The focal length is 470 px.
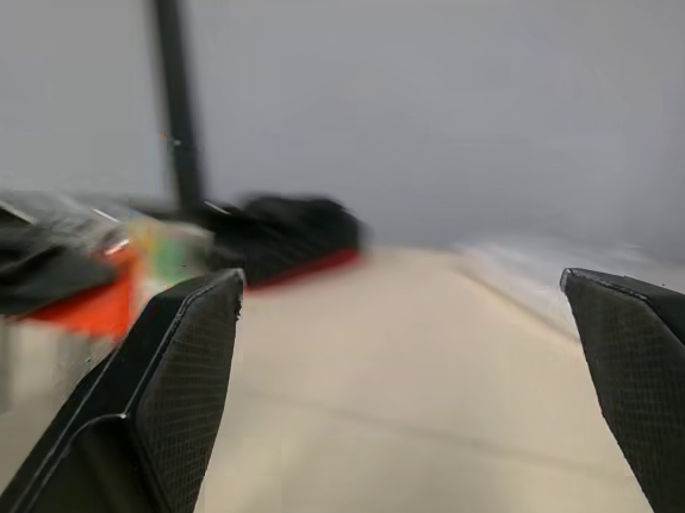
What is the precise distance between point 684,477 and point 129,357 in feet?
0.26

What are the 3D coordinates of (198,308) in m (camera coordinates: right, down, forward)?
(-0.023, 0.008, 0.074)

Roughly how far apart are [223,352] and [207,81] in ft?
2.71

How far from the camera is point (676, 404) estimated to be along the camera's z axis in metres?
0.06

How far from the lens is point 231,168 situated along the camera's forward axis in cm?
85.6

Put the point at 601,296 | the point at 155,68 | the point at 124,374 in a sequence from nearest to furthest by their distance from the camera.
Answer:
the point at 124,374, the point at 601,296, the point at 155,68

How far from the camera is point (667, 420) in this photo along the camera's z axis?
0.07 metres

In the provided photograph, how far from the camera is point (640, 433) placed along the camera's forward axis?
73mm

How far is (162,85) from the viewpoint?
2.752 ft

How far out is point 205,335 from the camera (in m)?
0.08

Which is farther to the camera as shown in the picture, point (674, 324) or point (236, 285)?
point (236, 285)

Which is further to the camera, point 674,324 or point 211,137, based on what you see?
point 211,137

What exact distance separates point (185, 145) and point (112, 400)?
2.821 feet

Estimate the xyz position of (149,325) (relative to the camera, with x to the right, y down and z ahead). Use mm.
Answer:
(-29, 10, 70)

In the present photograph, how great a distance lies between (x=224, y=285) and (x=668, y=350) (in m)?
0.07

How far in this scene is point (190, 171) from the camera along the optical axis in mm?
858

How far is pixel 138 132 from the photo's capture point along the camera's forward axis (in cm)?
88.2

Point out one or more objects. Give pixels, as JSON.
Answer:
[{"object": "orange-red holder blurred", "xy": [91, 296]}]
